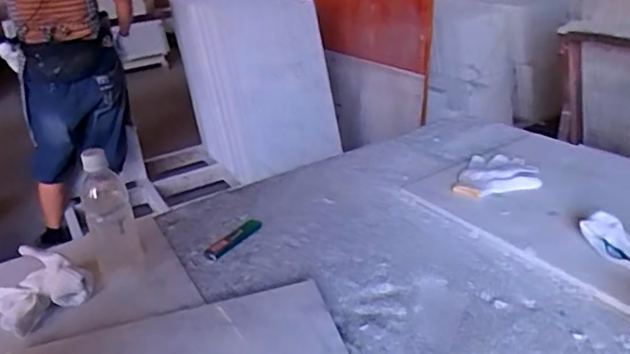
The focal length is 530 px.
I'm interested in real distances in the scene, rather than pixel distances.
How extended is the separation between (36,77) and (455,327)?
6.217ft

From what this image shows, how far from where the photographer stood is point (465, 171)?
1022 millimetres

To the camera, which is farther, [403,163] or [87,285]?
[403,163]

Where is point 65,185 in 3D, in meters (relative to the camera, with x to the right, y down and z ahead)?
(-1.095, 0.039, 2.341)

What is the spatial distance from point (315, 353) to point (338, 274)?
0.603 feet

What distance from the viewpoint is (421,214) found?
930 mm

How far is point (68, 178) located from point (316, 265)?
6.027ft

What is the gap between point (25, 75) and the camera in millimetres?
2035

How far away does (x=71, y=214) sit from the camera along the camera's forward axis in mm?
2393

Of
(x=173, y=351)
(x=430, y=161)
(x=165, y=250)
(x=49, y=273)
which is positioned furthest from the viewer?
(x=430, y=161)

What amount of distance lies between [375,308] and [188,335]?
24.6 centimetres

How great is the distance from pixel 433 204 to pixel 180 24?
214.0 centimetres

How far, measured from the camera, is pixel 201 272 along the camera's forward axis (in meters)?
0.827

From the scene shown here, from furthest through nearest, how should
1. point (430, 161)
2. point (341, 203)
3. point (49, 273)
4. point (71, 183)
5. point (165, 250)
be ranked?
point (71, 183), point (430, 161), point (341, 203), point (165, 250), point (49, 273)

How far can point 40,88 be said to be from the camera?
2.046 meters

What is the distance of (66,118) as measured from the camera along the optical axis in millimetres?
2174

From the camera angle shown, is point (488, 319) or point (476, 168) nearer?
point (488, 319)

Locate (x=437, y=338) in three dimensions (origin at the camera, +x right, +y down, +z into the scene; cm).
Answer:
(15.2, 20.1, 66.3)

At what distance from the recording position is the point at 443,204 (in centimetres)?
93.9

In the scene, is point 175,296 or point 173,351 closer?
point 173,351

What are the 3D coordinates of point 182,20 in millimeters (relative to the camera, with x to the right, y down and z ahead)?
(-670, -792, 2692)

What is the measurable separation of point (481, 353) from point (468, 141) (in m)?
0.649

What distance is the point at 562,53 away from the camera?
2.031 m
